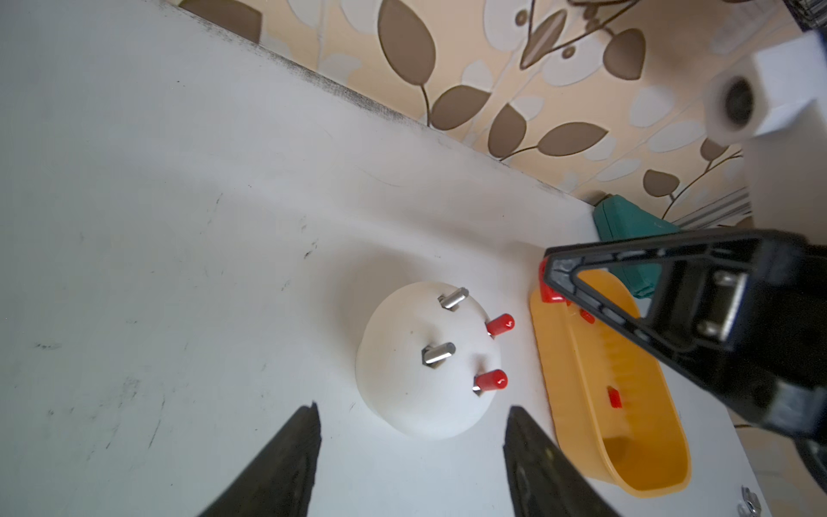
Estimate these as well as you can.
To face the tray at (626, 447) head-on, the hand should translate 284 millimetres to the right and 295 millimetres down.
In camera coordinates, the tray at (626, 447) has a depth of 381 millimetres.
